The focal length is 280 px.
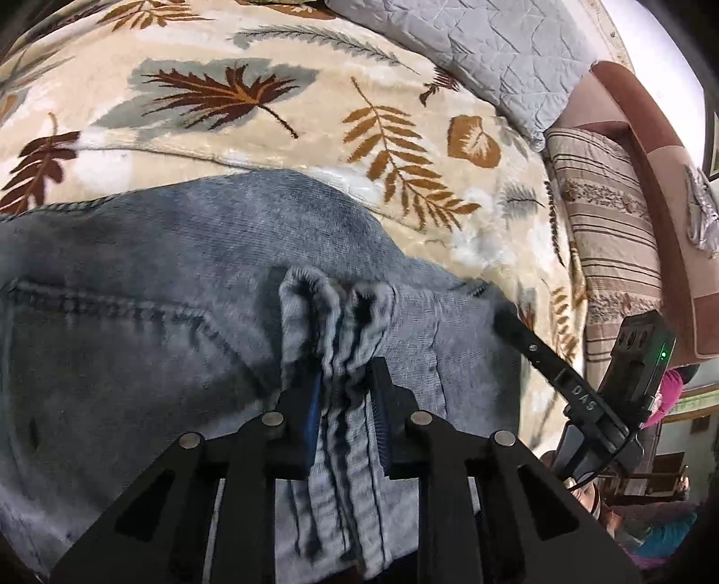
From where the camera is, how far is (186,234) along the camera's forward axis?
0.341ft

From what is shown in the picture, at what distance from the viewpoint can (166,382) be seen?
8.8cm

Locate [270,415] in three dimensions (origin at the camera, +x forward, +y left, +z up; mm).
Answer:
(77, 24, -38)

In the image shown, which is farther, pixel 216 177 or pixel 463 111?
pixel 463 111

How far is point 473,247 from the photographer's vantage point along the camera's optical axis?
0.239 metres

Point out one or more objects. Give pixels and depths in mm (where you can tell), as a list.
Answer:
- brown headboard [652,157]
- striped cushion [602,216]
- pants [333,324]: 115 mm
- leaf-patterned blanket [270,112]: 166 mm

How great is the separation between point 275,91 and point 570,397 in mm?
302

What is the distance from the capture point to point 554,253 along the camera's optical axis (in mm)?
381

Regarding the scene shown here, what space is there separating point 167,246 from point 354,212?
0.094 metres

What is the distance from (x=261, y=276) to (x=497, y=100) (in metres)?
0.566

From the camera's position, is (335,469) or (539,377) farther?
(539,377)

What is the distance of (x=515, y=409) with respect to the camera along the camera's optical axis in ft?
0.588

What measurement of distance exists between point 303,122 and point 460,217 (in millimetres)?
168

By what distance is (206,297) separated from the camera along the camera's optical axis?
0.351ft

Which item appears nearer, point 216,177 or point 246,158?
point 216,177

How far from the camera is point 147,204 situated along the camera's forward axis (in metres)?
0.096

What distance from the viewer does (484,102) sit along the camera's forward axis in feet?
1.202

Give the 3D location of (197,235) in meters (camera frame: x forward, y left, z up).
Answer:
(0.107, 0.066, 0.026)
